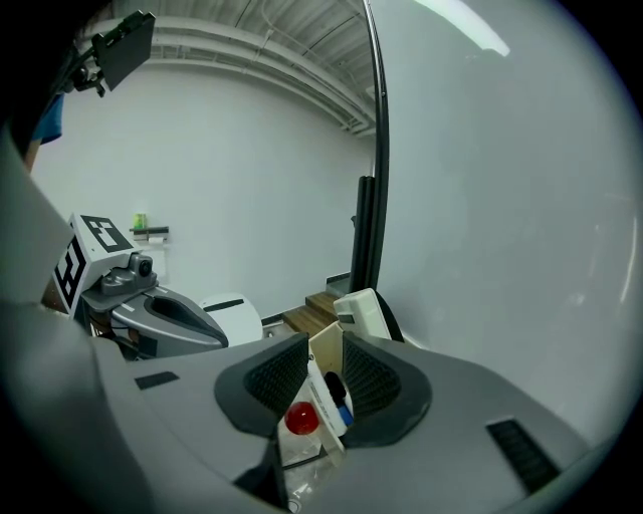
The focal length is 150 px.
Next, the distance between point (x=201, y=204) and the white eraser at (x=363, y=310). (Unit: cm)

The distance is about 133.4 centimeters.

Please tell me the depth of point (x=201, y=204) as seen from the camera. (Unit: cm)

It's 93.6 centimeters away.

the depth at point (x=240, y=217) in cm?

116.6 centimeters, roughly.

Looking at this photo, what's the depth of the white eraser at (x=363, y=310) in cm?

Maybe 11.6 centimeters.

